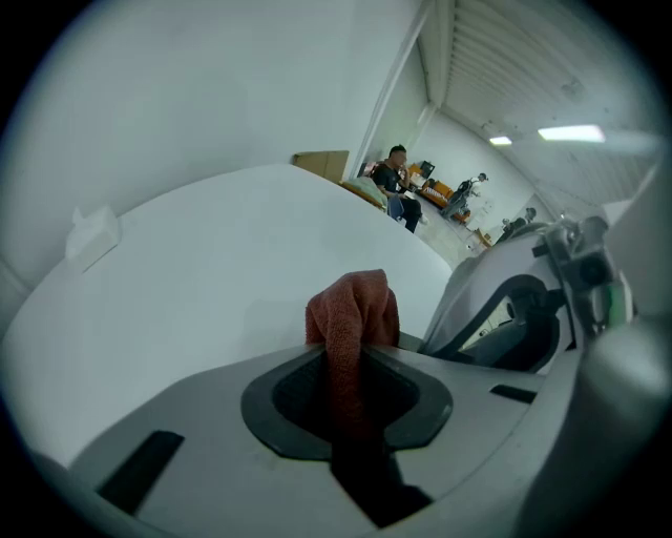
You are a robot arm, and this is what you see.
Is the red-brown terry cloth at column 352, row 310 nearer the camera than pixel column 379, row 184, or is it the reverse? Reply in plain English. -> Pretty sure it's the red-brown terry cloth at column 352, row 310.
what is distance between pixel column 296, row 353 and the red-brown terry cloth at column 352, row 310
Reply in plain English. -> 4.6 cm
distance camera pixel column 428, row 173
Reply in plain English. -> The depth is 362.2 cm.
